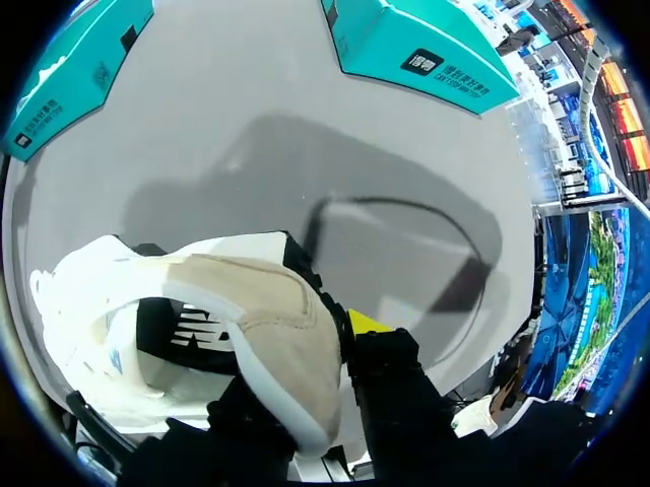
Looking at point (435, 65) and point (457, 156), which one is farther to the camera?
point (457, 156)

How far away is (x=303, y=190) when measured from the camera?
0.240 m

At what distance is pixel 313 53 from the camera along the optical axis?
25.0cm

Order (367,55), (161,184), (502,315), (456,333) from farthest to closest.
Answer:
(502,315)
(456,333)
(367,55)
(161,184)

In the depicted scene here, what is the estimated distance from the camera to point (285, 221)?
0.233 meters

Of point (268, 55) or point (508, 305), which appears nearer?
point (268, 55)

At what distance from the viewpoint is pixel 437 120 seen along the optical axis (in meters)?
0.318

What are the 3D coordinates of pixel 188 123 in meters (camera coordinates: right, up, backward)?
(-0.174, 0.136, -0.197)

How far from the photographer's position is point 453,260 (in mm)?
310

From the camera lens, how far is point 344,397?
244mm

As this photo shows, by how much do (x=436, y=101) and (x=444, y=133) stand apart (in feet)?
0.240

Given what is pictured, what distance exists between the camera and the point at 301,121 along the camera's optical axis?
24.2 cm

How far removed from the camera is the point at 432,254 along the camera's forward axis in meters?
0.295

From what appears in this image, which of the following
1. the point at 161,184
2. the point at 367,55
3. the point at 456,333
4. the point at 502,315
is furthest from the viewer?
the point at 502,315

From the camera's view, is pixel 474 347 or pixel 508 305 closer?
pixel 474 347

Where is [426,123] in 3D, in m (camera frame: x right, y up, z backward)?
(0.164, 0.189, -0.308)

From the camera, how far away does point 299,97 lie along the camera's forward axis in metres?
0.242

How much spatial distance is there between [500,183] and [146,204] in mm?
649

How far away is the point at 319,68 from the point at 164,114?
0.754 feet

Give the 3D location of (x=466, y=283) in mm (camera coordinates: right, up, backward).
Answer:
(244, -89, -321)

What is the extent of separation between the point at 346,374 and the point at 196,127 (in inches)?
14.65

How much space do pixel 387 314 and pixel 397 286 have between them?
40mm

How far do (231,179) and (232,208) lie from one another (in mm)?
33
